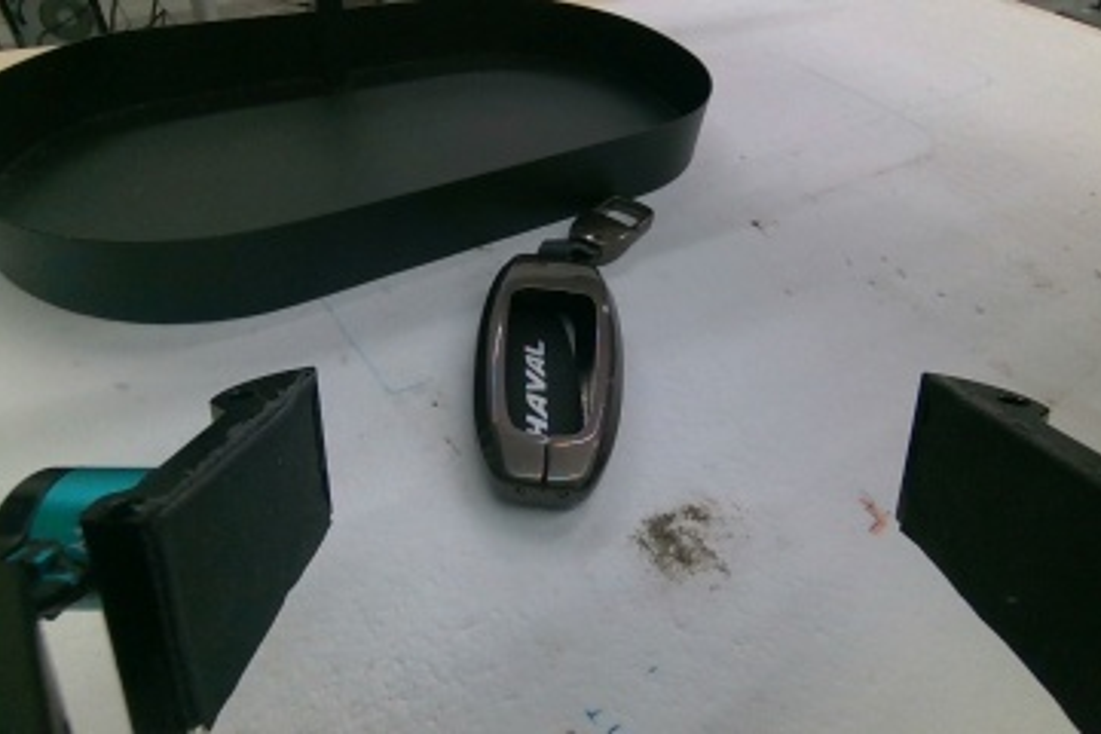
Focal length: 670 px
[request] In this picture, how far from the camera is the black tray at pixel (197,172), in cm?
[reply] Approx. 25.7 centimetres
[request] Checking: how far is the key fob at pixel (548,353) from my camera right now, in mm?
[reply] Approx. 195 millimetres
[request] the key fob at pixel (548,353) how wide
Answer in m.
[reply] Approx. 0.039 metres
